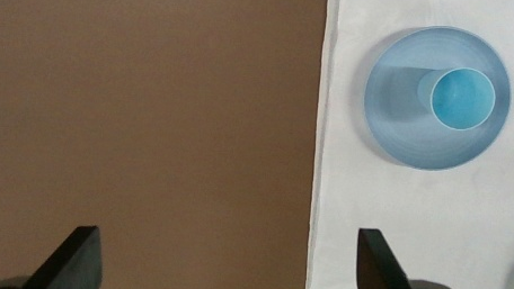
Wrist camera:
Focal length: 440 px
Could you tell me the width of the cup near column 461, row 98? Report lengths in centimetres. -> Close to 9.3 centimetres.
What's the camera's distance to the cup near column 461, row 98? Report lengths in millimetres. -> The camera is 565 millimetres from the cup near column 461, row 98.
